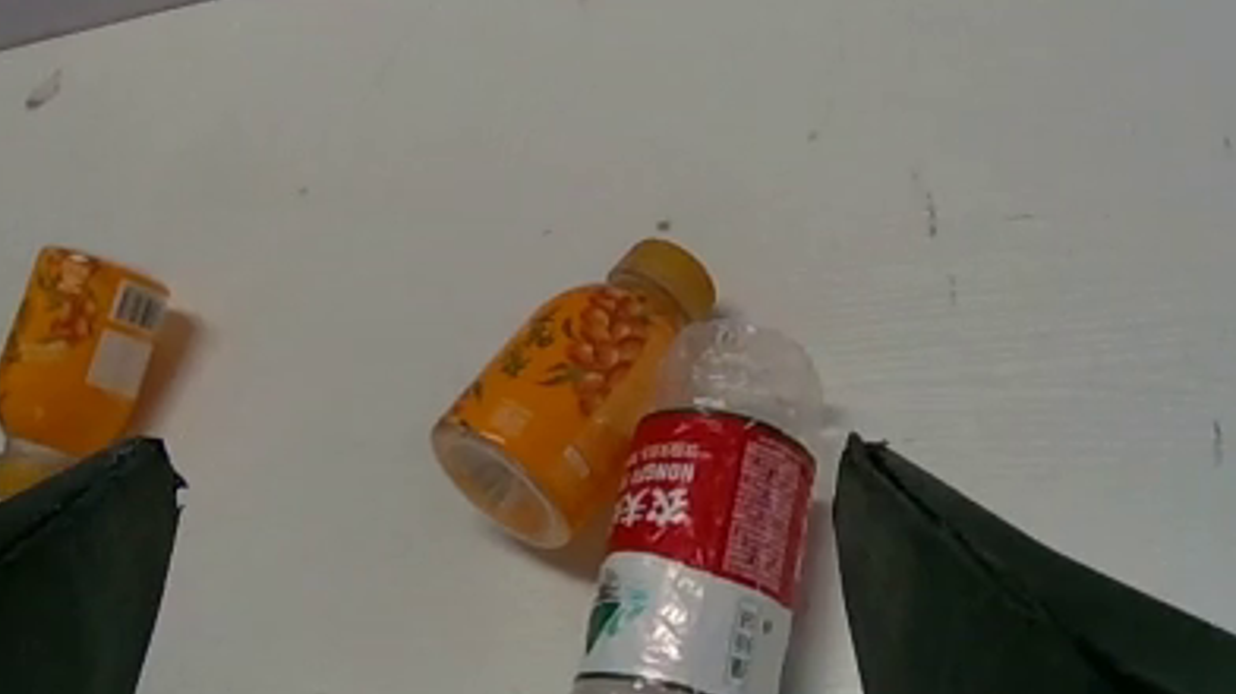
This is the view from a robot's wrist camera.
<question>Which of the cap at <657, 263> or the orange bottle at <537, 436> would a wiper moving upward from the image's bottom border reach sooner?</question>
<answer>the orange bottle</answer>
<question>If you rotated this photo by 180 degrees, would the cap at <657, 263> be the lower of the two, compared with the orange bottle at <537, 436>?</question>
<answer>yes</answer>
